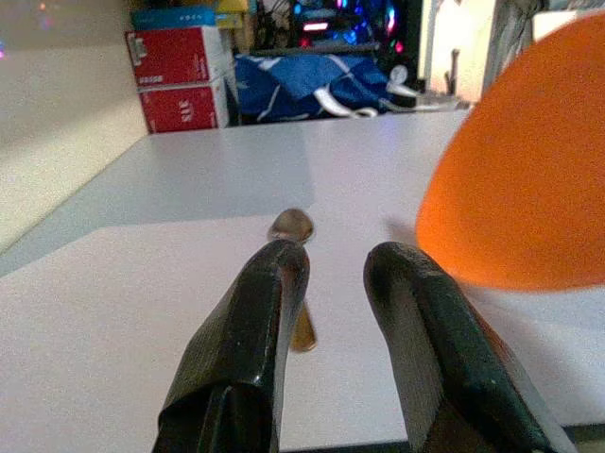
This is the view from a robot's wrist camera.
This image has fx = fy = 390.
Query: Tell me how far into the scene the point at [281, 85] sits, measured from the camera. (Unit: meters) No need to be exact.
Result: 0.89
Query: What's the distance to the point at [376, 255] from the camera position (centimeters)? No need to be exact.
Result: 9
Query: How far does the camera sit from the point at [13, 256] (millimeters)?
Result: 379
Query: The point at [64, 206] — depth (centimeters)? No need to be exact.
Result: 49
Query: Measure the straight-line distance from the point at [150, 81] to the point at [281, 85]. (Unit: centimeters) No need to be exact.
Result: 28
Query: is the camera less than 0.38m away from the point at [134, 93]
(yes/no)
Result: No.
